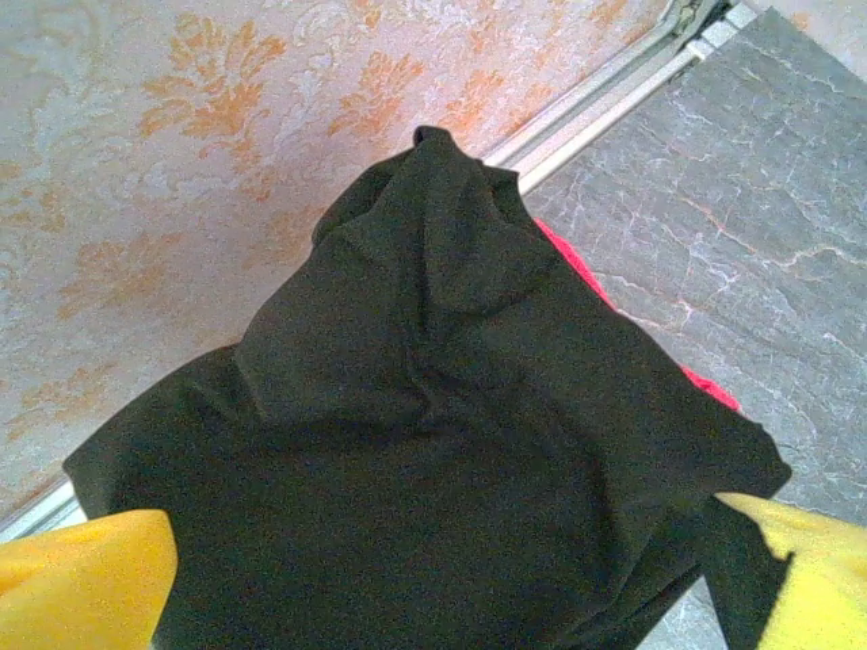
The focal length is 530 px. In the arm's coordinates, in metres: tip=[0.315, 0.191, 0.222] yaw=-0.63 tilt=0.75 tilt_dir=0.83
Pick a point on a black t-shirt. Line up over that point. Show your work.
Black t-shirt: pixel (447, 393)
Where the gripper would land: (411, 507)
Gap right in the picture: about 0.013 m
Gap up in the picture: about 0.039 m
Picture right, in the arm's axes = (cos(yaw), sin(yaw)) = (cos(-0.63), sin(-0.63)) = (0.808, -0.589)
Picture up, in the arm's axes = (-sin(yaw), cos(yaw)) = (0.589, 0.808)
Move = gap right * picture right + gap up * picture up = 0.013 * (0.808, -0.589) + 0.039 * (0.589, 0.808) = (0.033, 0.024) m
Goal = tip + move = (0.315, 0.191) + (0.033, 0.024) = (0.348, 0.215) m
Distance to move = sqrt(0.033^2 + 0.024^2) = 0.041 m
Lined up before the move (within 0.02 m)? 0.041 >= 0.02, so no
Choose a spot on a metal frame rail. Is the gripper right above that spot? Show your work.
Metal frame rail: pixel (610, 95)
Where the gripper would land: (411, 507)
Gap right in the picture: about 0.150 m
Gap up in the picture: about 0.278 m
Picture right, in the arm's axes = (cos(yaw), sin(yaw)) = (cos(-0.63), sin(-0.63)) = (0.808, -0.589)
Picture up, in the arm's axes = (-sin(yaw), cos(yaw)) = (0.589, 0.808)
Move = gap right * picture right + gap up * picture up = 0.150 * (0.808, -0.589) + 0.278 * (0.589, 0.808) = (0.285, 0.136) m
Goal = tip + move = (0.315, 0.191) + (0.285, 0.136) = (0.600, 0.327) m
Distance to move = sqrt(0.285^2 + 0.136^2) = 0.316 m
Lined up (within 0.02 m)? 0.316 >= 0.02, so no
